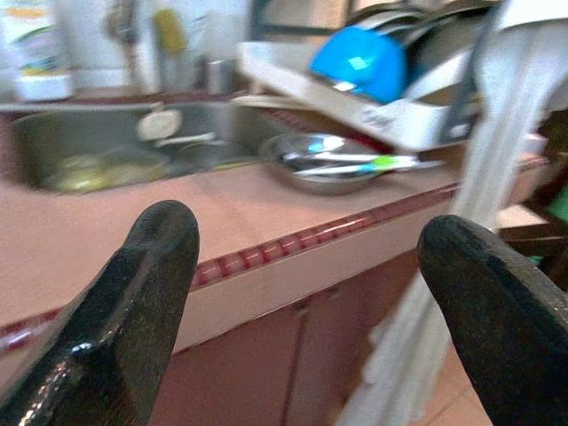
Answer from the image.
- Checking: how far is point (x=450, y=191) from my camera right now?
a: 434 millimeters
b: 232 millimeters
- a
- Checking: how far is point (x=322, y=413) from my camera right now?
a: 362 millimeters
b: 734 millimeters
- b
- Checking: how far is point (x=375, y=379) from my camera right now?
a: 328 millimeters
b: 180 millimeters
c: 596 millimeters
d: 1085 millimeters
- c
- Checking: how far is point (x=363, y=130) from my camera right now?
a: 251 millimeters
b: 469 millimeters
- b
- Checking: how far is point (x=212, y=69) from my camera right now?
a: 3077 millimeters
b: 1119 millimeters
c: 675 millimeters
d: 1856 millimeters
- c
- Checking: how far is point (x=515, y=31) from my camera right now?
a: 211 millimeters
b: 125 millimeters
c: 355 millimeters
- c
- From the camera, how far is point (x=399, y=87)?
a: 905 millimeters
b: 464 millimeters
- b
